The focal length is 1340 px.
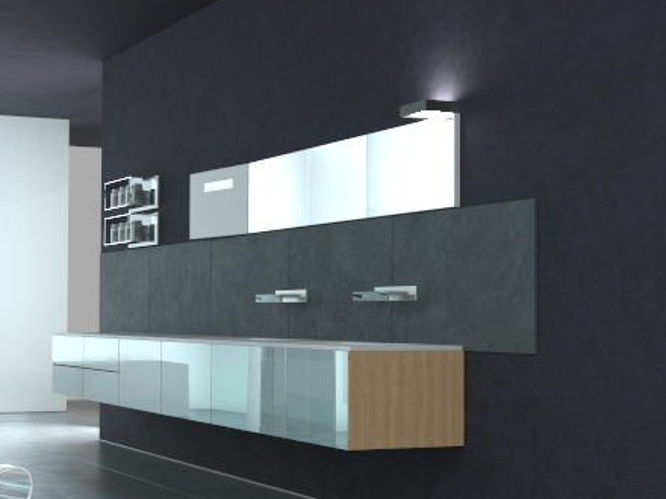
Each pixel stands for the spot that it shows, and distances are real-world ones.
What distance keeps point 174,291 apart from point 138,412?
4.74ft

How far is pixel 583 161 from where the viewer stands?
6.72 metres

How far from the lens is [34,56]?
13038mm

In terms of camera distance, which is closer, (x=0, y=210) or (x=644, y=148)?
(x=644, y=148)

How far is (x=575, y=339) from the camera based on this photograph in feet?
22.1

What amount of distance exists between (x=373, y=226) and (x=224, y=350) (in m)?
1.26

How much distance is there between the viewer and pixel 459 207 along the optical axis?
7.64m

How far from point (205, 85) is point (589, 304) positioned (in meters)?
5.17

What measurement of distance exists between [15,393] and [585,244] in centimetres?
1139

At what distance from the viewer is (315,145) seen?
30.3 ft

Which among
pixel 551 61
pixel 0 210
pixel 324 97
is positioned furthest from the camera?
pixel 0 210

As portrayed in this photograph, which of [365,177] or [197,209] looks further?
[197,209]

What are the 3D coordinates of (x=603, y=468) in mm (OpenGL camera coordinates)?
(1283, -1046, -6527)

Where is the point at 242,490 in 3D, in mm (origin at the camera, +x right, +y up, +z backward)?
(-641, -1717, -9497)

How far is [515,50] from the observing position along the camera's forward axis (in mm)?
7244

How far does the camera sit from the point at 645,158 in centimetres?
634

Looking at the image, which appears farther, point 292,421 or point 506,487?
point 292,421

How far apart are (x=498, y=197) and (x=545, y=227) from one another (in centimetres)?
45

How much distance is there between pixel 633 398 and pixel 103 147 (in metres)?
8.02

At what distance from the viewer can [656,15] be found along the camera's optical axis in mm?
6303

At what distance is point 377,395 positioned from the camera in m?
7.30

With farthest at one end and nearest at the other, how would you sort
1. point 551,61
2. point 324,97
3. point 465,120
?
point 324,97 → point 465,120 → point 551,61

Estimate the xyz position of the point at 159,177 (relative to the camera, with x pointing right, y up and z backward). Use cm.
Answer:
(-154, 64, -1188)
